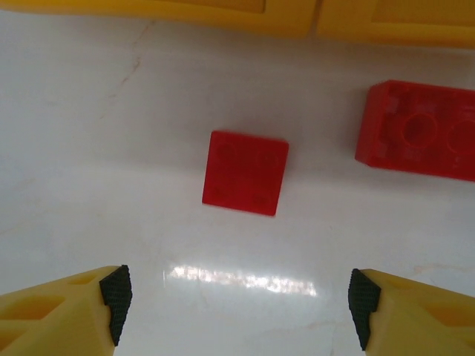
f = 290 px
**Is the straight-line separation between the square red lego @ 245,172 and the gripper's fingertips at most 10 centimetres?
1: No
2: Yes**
2

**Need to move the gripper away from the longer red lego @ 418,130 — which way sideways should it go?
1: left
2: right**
1

